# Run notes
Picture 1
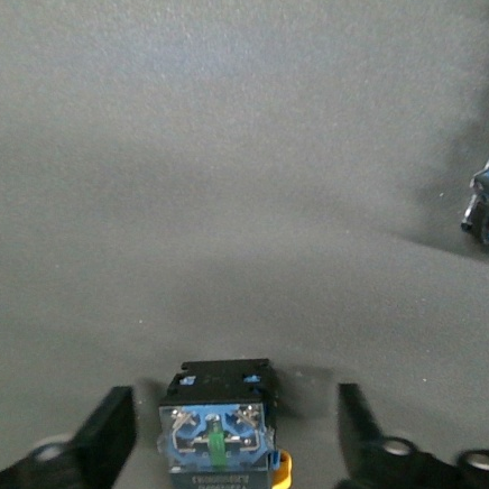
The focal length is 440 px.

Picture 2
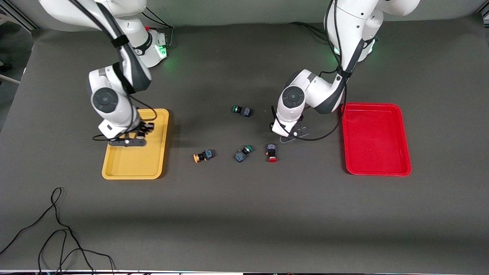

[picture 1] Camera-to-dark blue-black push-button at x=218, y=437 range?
Its depth is about 13.8cm.
